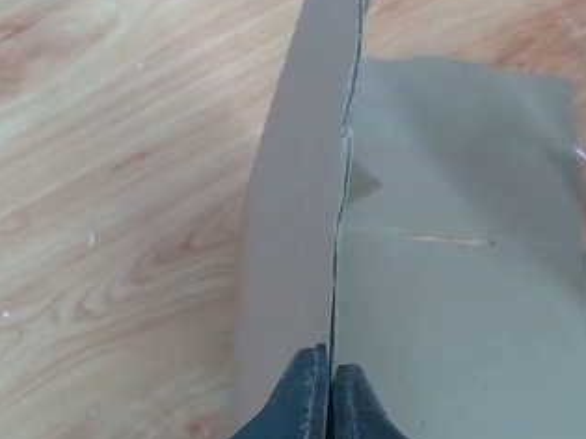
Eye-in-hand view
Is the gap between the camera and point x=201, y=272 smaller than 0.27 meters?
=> no
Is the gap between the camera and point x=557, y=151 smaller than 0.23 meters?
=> no
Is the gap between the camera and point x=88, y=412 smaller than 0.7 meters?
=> yes
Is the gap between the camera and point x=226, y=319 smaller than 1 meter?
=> yes
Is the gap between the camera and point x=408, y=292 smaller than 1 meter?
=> yes
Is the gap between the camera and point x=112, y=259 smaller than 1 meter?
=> yes
